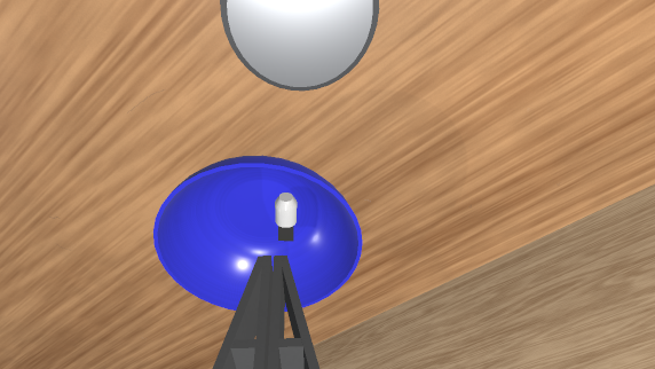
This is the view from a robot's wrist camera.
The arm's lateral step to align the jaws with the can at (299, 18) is 0.007 meters right.
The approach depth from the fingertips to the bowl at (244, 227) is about 0.204 meters.
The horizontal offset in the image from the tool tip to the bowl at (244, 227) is 0.044 meters left.
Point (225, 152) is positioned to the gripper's left.
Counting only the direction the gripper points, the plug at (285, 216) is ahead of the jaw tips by 0.185 meters.
